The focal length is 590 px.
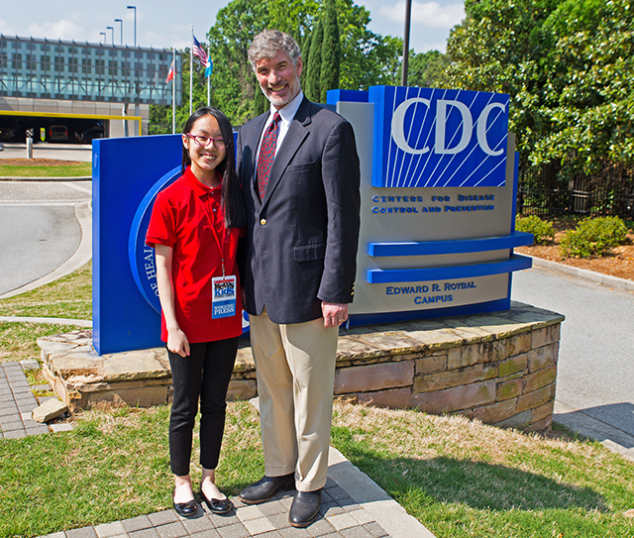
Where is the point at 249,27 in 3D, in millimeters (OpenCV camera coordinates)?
(-7082, -25227, 61625)

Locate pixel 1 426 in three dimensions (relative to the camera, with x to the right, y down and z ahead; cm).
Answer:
(-187, 94, 351)

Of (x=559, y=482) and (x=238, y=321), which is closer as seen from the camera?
(x=238, y=321)

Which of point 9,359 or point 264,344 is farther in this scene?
point 9,359

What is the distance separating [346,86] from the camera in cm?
3988

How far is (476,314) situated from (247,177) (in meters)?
3.31

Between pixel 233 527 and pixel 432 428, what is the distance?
191cm

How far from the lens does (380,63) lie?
45.1 metres

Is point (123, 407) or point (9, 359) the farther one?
point (9, 359)

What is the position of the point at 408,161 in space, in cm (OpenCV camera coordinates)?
(73, -86, 468)

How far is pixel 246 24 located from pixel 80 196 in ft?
153

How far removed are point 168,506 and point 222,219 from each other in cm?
135

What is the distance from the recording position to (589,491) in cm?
359

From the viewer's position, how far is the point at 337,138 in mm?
2545

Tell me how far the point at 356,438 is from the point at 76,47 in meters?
51.7

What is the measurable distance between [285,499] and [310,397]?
0.55 meters

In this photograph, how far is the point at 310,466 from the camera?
2.77 meters

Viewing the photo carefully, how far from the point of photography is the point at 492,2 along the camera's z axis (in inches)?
646

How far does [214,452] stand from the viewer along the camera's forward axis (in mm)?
2770

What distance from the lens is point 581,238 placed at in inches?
533

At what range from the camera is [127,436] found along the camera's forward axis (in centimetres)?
339

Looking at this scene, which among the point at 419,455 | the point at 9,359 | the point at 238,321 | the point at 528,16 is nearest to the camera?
the point at 238,321

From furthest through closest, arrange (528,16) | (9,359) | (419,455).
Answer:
(528,16) > (9,359) > (419,455)
